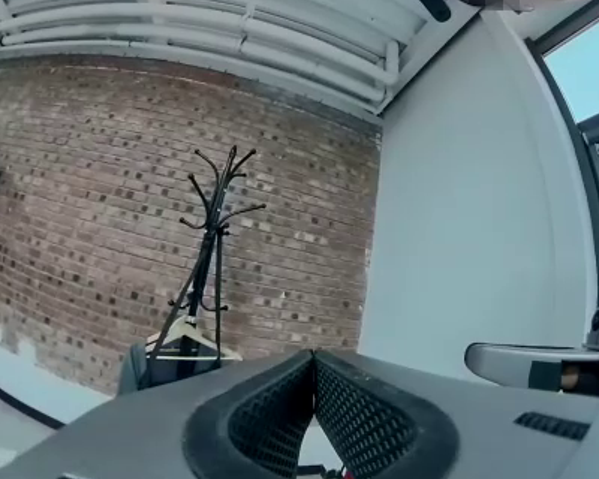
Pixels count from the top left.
Judging from the image, how far is the spot at (333, 289) from the spot at (307, 340)? Measure in metres. 0.34
Judging from the image, how far is the spot at (394, 220) from the spot at (315, 95)? Measure in metres. 1.11
Judging from the image, how far is the spot at (438, 108) from the spot at (235, 240)? Measure in metres. 1.42
which one closer to camera, the spot at (315, 95) or the spot at (333, 289)? spot at (333, 289)
What's the camera depth reading for the spot at (235, 240)? Measure in metres. 1.22
